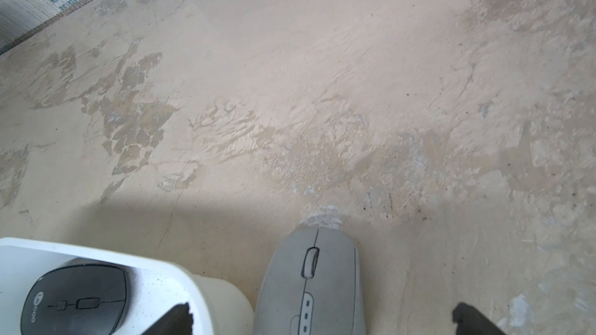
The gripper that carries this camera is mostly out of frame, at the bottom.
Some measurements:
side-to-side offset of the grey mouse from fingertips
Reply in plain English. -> It comes to 0.8cm to the left.
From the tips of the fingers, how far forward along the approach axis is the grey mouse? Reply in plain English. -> Still 4.1cm.
